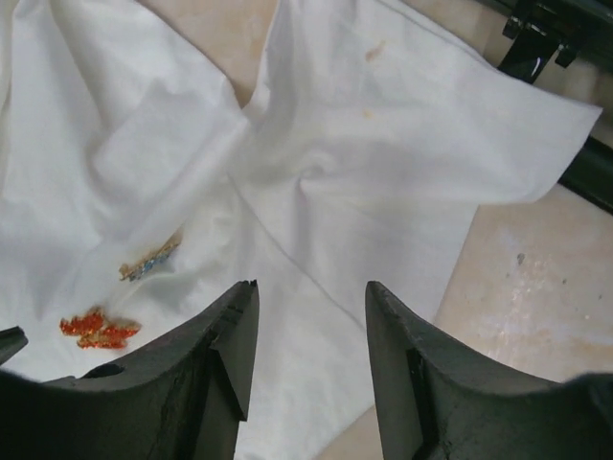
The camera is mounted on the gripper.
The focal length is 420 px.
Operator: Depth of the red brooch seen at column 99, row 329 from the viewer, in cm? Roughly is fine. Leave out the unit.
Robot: 28
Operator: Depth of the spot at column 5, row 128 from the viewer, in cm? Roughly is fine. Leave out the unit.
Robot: 31
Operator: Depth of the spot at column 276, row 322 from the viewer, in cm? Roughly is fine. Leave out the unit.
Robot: 27
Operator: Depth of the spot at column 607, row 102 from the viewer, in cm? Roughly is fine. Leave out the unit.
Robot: 21
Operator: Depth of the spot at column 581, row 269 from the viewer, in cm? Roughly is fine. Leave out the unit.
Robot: 22
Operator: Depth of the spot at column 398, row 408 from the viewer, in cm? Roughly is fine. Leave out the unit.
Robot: 9
